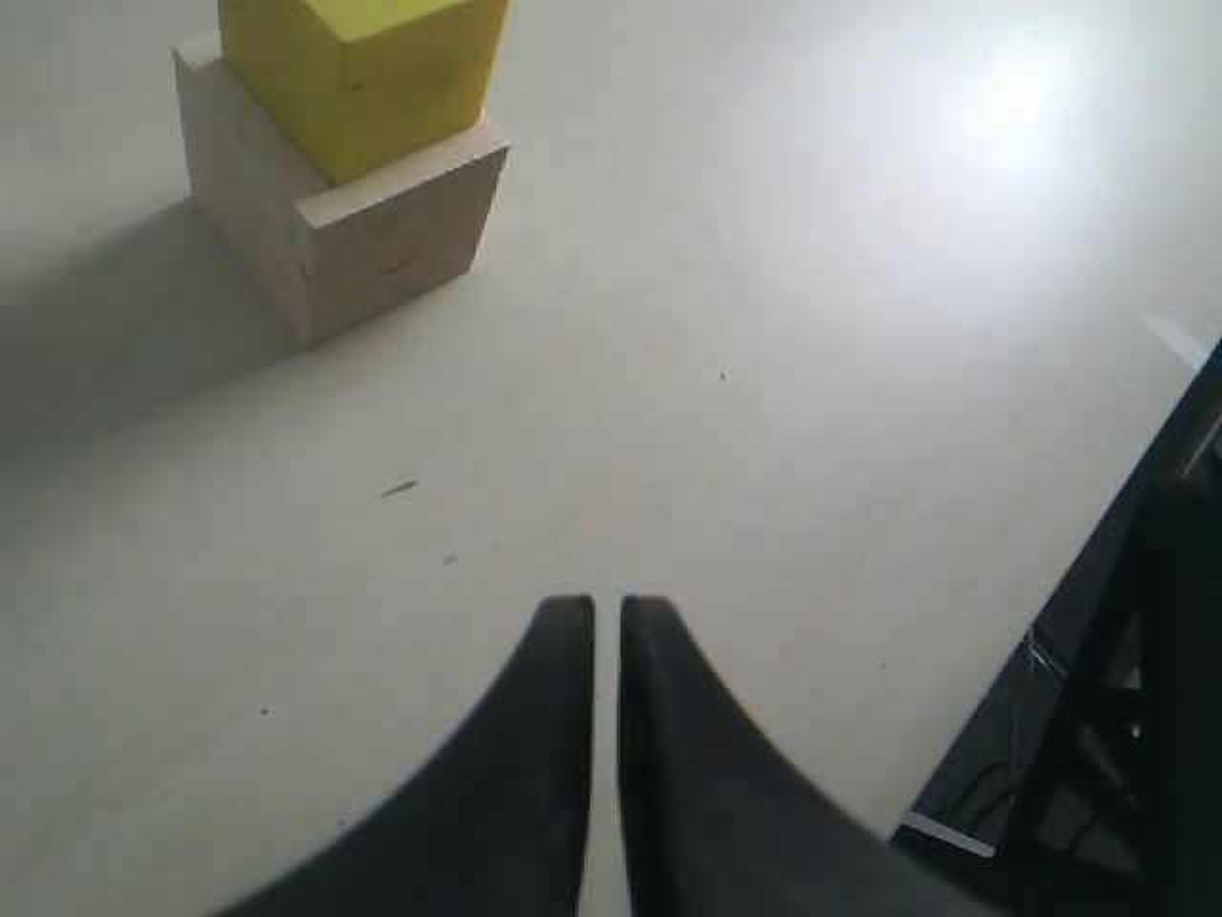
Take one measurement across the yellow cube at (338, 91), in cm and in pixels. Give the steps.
Actual size: about 7.2 cm
Edge pixels: (254, 91), (485, 91)
Size in pixels = 485 - 254 = 231 px
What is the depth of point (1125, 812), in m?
0.512
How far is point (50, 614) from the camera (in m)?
0.295
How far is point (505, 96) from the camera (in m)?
0.443
